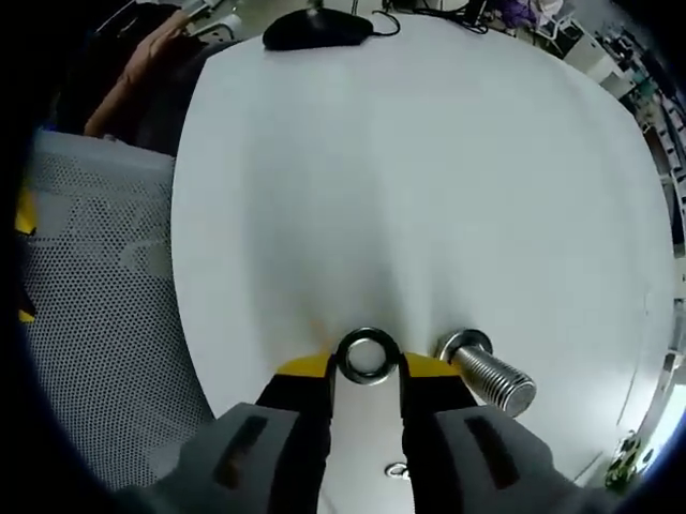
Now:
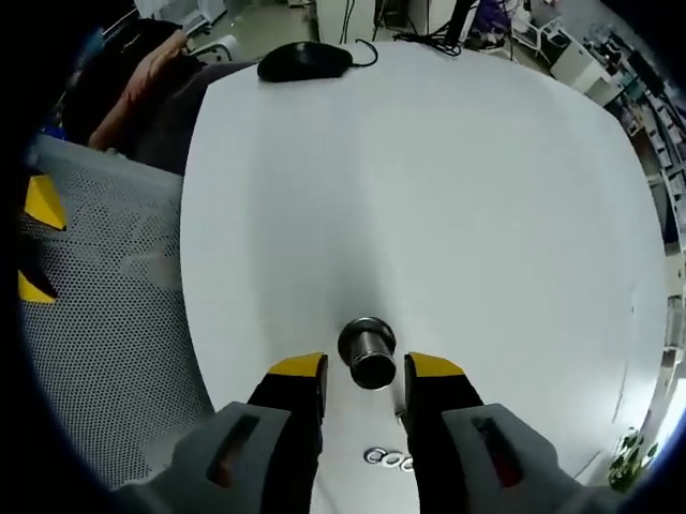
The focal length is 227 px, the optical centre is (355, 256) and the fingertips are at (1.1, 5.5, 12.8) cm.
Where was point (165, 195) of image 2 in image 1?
[159, 180]
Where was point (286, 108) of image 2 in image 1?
[296, 77]
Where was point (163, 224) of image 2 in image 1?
[159, 210]
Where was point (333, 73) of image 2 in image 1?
[351, 41]
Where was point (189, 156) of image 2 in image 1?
[182, 137]
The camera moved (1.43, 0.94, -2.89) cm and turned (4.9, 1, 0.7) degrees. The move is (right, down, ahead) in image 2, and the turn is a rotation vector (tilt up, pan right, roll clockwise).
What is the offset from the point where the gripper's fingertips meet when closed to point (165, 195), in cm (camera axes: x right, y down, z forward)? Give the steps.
Same point in image 1: (159, 180)
Lens distortion: too large to triangulate
Depth: about 15.9 cm
Right of the camera: about -18.9 cm
Down from the camera: about -6.1 cm
Offset = (right, down, depth) - fingertips = (-18.9, -6.1, 15.9) - (1.1, 5.5, 12.8) = (-20.0, -11.6, 3.1) cm
Between the fingers? no
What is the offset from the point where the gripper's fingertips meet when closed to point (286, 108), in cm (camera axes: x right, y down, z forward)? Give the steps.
Same point in image 1: (296, 77)
Lens distortion: too large to triangulate
Depth: about 19.2 cm
Right of the camera: about -7.2 cm
Down from the camera: about -15.5 cm
Offset = (right, down, depth) - fingertips = (-7.2, -15.5, 19.2) - (1.1, 5.5, 12.8) = (-8.3, -21.0, 6.4) cm
Between the fingers? no
